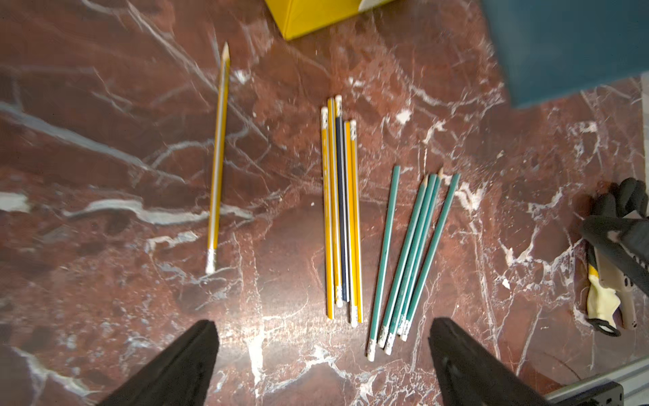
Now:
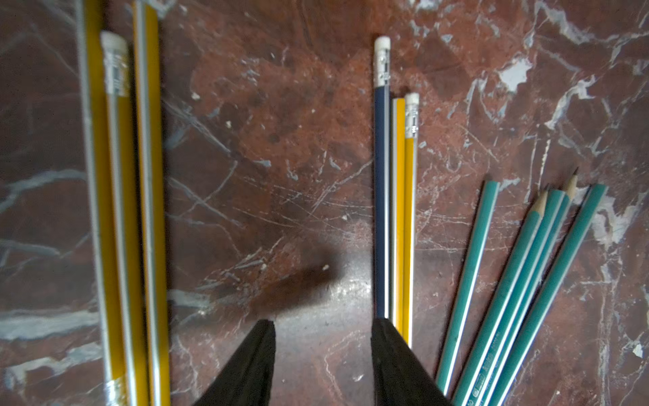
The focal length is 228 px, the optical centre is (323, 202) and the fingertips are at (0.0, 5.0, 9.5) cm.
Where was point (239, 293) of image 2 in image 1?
[267, 212]
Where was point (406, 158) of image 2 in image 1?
[352, 150]
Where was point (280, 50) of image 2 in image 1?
[293, 98]
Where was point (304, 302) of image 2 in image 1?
[300, 222]
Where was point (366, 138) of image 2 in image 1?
[332, 139]
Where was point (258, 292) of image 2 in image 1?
[277, 213]
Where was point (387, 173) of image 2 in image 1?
[342, 155]
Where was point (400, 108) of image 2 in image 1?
[347, 126]
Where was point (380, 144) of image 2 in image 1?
[338, 142]
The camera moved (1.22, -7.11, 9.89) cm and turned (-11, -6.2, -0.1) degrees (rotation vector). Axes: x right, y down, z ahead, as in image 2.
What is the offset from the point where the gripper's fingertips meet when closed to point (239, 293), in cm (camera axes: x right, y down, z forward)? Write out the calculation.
Match in image 1: (267, 212)
Lens distortion: small
With the camera's turn undone = (267, 212) rotated by (11, 6.2, 0.1) degrees = (292, 168)
Parallax in y = 168 - 293 = -125 px
Pixels from centre = 168 - 202 = -34 px
Depth = (focal length * move down - pixels from centre * move ahead) / parallax = (228 * (-7.11) - (-34) * 9.89) / (-125) = (-1621.08 - (-336.26)) / (-125) = -1284.82 / (-125) = 10.3 cm
Right of the camera: about -3.8 cm
Down from the camera: about 3.8 cm
From the fingertips = (right, down, depth) - fingertips = (-3.8, 3.8, 10.3) - (0.0, 5.0, 9.5) = (-3.8, -1.2, 0.8) cm
Is that point where the fingertips would close? maybe
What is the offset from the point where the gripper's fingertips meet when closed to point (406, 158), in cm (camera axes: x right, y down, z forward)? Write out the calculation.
Match in image 1: (352, 150)
Lens distortion: small
With the camera's turn undone = (352, 150) rotated by (11, 6.2, 0.1) degrees = (381, 100)
Parallax in y = 100 - 158 = -58 px
Pixels from centre = 100 - 202 = -102 px
Depth = (focal length * move down - pixels from centre * move ahead) / parallax = (228 * (-7.11) - (-102) * 9.89) / (-58) = (-1621.08 - (-1008.78)) / (-58) = -612.3 / (-58) = 10.6 cm
Right of the camera = (x - centre x) * depth / focal length = (406 - 323) * 10.6 / 228 = 3.9 cm
Down from the camera = (y - centre y) * depth / focal length = (158 - 202) * 10.6 / 228 = -2.0 cm
From the fingertips = (right, down, depth) - fingertips = (3.9, -2.0, 10.6) - (0.0, 5.0, 9.5) = (3.9, -7.0, 1.1) cm
Is that point where the fingertips would close? no
